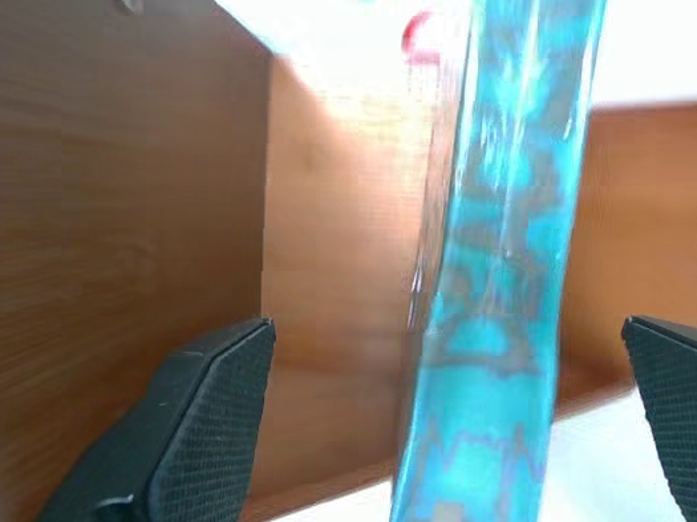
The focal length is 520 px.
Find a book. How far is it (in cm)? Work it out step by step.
Position in the image: (506, 264)
Opposite edges: (435, 283), (561, 302)
Span in pixels = sqrt((561 - 435)**2 + (302 - 283)**2) = 127 px
Physical span ~ 2.5 cm
Depth = focal length * physical span / span in pixels = 520 * 2.5 / 127 = 10.2 cm
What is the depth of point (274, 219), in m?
0.264
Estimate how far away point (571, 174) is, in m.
0.098
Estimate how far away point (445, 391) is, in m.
0.097
